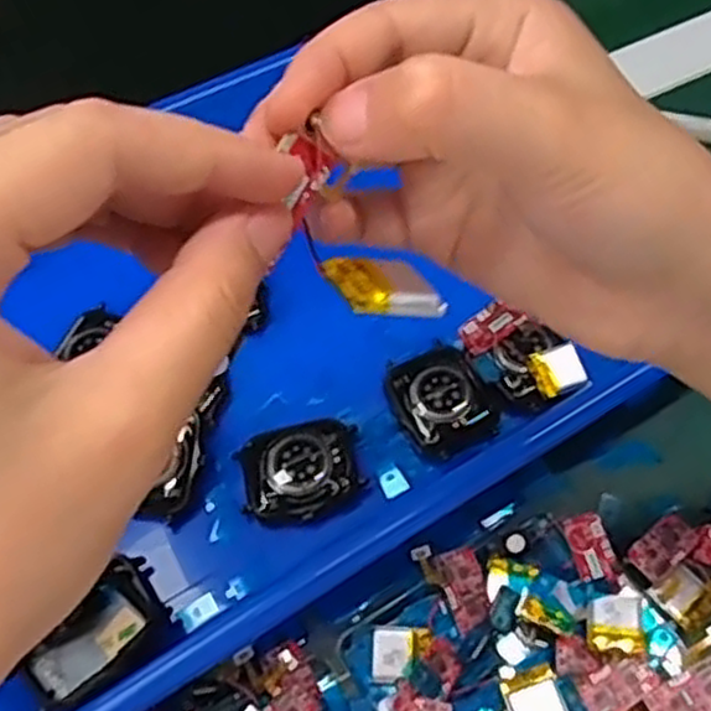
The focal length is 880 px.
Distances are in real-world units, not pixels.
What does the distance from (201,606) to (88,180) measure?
216 mm

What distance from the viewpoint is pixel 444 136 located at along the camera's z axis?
0.17 meters

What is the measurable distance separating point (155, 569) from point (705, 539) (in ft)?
0.68

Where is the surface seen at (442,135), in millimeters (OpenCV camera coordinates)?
(17, -43, 170)

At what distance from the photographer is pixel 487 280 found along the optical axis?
0.778 ft

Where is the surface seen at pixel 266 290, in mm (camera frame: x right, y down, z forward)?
(-39, -29, 382)

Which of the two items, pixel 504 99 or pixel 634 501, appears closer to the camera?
pixel 504 99

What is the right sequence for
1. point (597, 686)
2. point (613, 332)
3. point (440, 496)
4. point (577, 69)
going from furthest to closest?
1. point (440, 496)
2. point (597, 686)
3. point (613, 332)
4. point (577, 69)

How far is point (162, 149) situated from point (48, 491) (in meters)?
0.06

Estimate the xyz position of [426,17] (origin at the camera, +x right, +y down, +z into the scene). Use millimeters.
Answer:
(16, -78, 196)

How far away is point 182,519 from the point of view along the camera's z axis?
338 millimetres

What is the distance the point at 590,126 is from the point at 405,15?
0.05 m

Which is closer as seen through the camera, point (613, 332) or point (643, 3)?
point (613, 332)

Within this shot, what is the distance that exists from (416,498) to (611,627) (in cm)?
8.2

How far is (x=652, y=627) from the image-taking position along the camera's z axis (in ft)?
1.02

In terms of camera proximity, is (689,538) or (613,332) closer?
(613,332)

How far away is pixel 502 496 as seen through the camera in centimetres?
35.0

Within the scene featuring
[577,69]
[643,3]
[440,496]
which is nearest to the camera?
[577,69]

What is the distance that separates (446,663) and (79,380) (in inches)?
8.25

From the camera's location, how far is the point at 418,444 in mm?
344

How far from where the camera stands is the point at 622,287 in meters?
0.21

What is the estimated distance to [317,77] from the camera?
0.594 ft

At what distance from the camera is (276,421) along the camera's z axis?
35.5 cm
